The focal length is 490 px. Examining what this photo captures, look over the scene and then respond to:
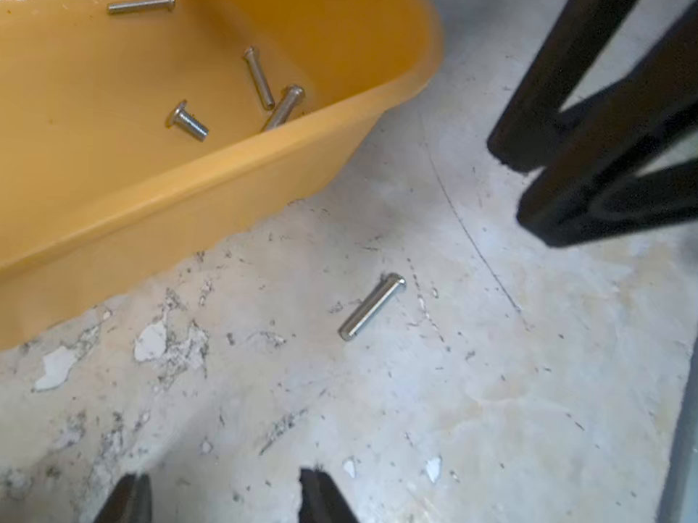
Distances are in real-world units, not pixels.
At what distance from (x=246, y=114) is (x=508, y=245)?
4.96 inches

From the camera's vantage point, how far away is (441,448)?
173mm

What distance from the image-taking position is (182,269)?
0.160 metres

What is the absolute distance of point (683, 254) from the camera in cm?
28.2

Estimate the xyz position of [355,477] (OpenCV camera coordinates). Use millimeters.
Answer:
(0, 60, 155)

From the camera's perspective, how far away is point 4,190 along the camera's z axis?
0.140m

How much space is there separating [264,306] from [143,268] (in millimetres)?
46

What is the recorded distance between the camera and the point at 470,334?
20.1 centimetres

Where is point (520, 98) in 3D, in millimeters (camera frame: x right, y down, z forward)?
(39, -37, 125)

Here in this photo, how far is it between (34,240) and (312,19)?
0.162 meters

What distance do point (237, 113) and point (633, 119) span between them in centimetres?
14.5

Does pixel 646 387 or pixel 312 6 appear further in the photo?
pixel 646 387

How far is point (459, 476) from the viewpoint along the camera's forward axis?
0.171 m

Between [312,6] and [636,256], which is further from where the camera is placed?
[636,256]

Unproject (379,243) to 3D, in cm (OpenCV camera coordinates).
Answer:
(1.0, -0.7, 20.3)

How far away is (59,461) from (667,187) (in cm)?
15.3

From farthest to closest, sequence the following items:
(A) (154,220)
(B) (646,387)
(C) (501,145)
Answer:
(B) (646,387), (C) (501,145), (A) (154,220)

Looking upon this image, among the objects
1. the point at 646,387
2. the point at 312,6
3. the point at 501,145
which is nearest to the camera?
the point at 501,145

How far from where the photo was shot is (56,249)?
80mm

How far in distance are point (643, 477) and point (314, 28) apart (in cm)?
19.7

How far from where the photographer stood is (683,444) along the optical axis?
22.0 cm

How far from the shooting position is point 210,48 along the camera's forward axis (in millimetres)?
209

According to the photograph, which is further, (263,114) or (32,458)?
(263,114)
